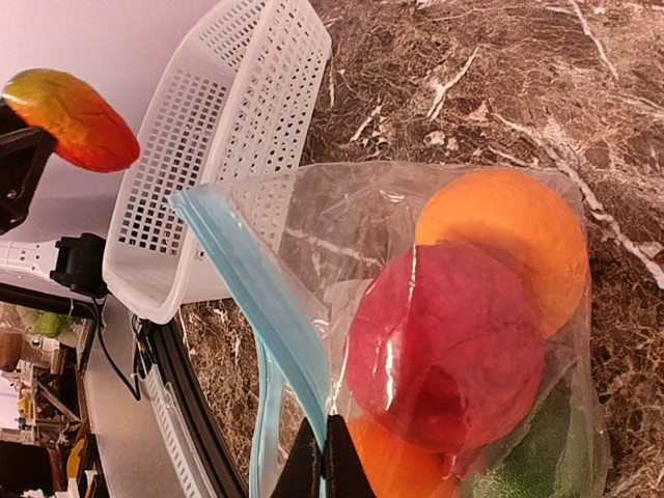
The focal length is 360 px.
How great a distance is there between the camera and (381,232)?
24.0 centimetres

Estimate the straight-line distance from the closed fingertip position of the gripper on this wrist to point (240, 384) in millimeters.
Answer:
243

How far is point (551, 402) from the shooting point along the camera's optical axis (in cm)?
13.3

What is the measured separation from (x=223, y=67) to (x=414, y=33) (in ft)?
0.946

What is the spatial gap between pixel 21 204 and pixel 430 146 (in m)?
0.294

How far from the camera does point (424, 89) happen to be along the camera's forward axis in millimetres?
246

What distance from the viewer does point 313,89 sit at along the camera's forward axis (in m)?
0.316

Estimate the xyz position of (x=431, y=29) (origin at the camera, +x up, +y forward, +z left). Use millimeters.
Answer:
(187, 253, -92)

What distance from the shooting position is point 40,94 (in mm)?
148

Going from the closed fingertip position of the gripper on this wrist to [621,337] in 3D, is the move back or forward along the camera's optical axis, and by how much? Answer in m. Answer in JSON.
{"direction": "forward", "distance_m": 0.033}

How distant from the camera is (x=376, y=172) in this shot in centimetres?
25.7

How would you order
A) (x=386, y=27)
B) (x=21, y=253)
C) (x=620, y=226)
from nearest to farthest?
1. (x=620, y=226)
2. (x=386, y=27)
3. (x=21, y=253)

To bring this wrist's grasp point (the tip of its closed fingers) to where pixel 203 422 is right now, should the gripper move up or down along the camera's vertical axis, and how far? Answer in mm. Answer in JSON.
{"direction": "down", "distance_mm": 135}

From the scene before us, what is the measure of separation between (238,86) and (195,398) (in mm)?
325

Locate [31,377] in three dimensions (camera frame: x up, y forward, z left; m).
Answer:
(-1.237, 2.493, 2.826)

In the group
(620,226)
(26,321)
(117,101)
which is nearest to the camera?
(620,226)

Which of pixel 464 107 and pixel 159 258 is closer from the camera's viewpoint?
pixel 464 107

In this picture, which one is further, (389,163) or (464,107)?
(389,163)

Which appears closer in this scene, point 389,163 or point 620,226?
point 620,226

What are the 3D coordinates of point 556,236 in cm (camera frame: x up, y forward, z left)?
(0.6, 12.3, -9.5)

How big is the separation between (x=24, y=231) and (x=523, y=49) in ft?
2.738

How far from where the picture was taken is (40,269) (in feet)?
1.321

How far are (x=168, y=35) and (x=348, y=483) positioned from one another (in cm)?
69.6

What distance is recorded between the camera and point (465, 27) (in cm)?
23.0

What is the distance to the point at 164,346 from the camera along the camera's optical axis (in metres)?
0.443

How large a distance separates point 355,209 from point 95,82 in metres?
0.560

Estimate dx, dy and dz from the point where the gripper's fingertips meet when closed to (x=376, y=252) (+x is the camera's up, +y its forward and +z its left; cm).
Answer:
(5.0, 14.4, -3.6)
